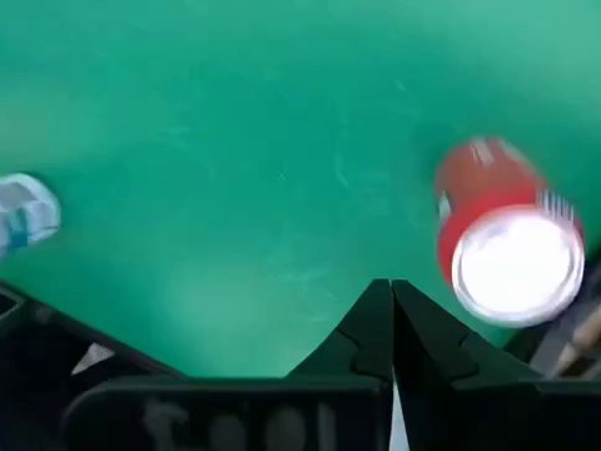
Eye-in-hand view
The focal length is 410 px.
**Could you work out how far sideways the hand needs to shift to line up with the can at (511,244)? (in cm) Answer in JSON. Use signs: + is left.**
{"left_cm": -5.2}

